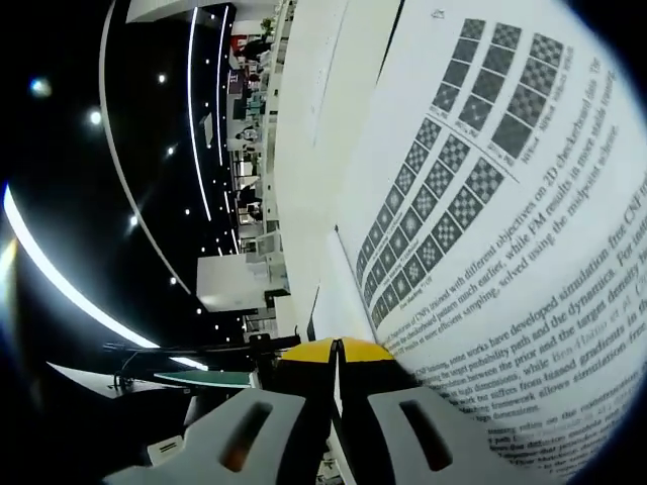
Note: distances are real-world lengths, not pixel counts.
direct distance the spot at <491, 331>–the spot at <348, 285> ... 9.9 cm
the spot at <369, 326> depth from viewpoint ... 11.6 cm
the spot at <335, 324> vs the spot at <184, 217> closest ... the spot at <335, 324>
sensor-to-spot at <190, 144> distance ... 364.2 cm
